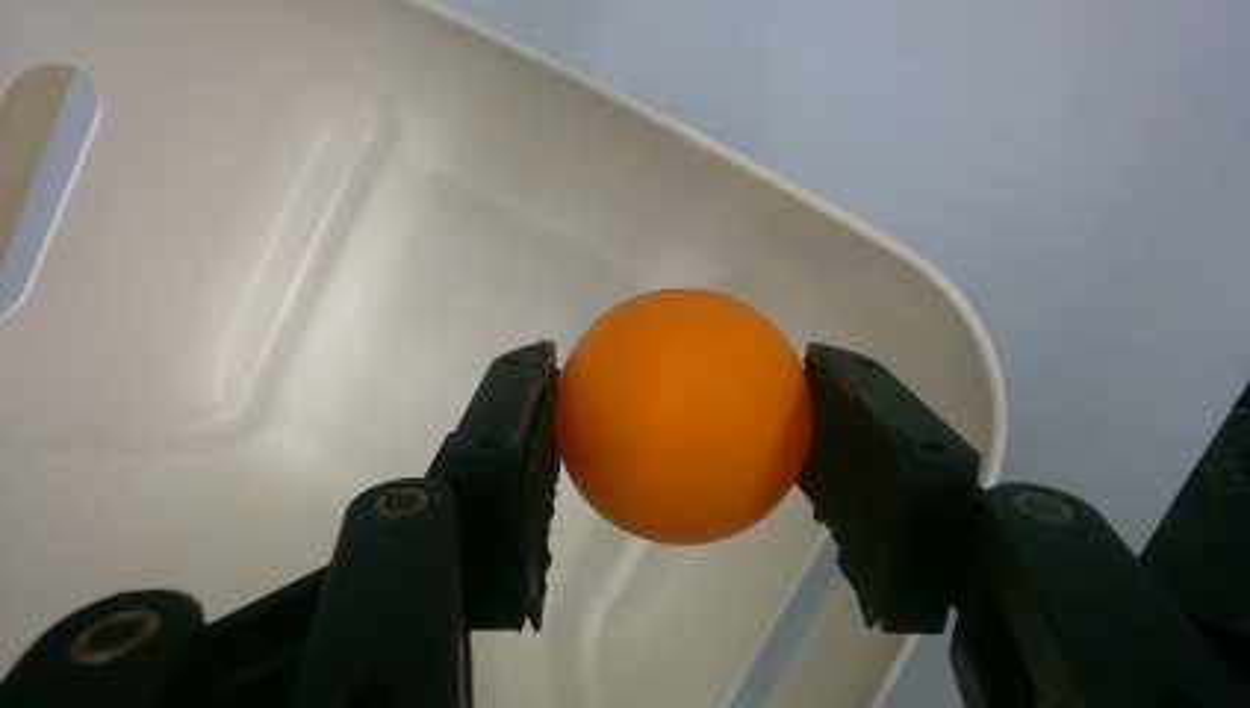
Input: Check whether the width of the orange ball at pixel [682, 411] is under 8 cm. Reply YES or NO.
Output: YES
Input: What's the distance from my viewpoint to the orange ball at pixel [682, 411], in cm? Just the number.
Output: 7.6
